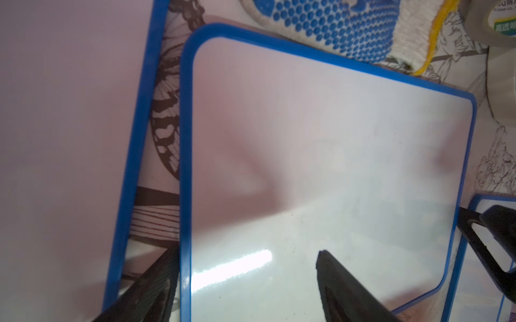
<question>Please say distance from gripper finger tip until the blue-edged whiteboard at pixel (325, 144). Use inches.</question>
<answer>3.2</answer>
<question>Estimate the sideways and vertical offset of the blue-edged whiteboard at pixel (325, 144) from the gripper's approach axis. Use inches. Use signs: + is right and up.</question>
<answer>[2.0, 1.6]</answer>
